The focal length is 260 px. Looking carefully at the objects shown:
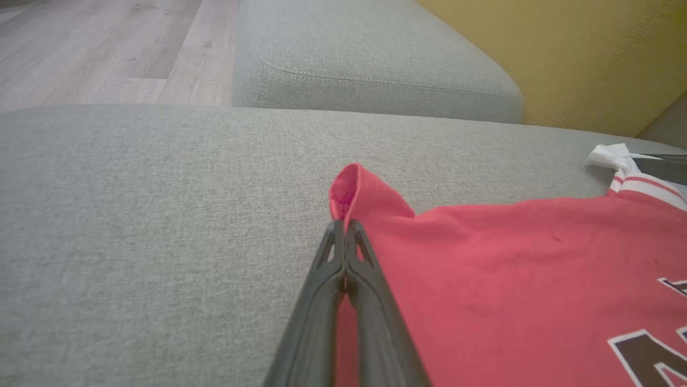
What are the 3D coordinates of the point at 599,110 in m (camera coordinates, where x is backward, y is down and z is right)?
(-0.501, -0.189, 0.513)

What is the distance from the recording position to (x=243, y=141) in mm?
195

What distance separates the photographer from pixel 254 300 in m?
0.116

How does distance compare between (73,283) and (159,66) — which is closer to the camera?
(73,283)

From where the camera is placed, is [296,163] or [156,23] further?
[156,23]

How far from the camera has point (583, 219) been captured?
0.590 feet

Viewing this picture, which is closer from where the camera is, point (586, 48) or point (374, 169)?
point (374, 169)

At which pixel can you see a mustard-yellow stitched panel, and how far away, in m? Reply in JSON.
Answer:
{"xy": [590, 54], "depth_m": 0.455}

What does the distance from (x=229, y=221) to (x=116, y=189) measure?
0.233 ft

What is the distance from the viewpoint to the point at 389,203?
150mm

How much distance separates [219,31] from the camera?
125.6cm

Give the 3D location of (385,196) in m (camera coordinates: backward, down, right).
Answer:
(-0.148, -0.005, 0.023)

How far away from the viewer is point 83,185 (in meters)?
0.144

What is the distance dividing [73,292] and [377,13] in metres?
0.664

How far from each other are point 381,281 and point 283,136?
0.164 m

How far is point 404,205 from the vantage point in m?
0.155

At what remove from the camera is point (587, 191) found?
221 mm

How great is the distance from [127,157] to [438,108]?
1.455ft
